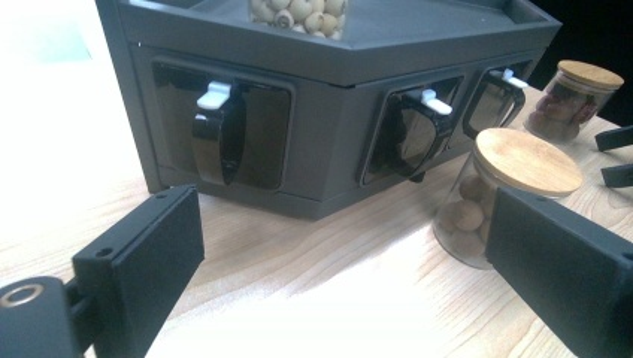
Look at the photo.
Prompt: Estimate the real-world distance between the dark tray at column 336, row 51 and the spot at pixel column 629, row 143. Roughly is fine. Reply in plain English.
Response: That's roughly 417 mm.

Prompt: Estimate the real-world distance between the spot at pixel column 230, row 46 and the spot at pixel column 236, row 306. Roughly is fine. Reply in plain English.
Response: That's roughly 145 mm.

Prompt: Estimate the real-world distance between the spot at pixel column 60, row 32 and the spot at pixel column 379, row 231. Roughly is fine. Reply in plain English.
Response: That's roughly 1828 mm.

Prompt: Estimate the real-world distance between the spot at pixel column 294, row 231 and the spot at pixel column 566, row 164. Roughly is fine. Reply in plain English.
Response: That's roughly 185 mm.

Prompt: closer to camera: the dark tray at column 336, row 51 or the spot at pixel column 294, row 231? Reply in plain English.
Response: The dark tray at column 336, row 51 sits closer.

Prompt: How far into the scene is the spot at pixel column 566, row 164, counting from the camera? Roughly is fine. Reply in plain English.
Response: Maybe 205 mm.

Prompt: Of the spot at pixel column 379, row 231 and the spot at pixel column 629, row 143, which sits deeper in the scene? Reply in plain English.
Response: The spot at pixel column 629, row 143 is deeper.

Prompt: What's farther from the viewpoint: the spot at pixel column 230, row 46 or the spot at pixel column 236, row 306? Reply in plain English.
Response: The spot at pixel column 236, row 306 is deeper.

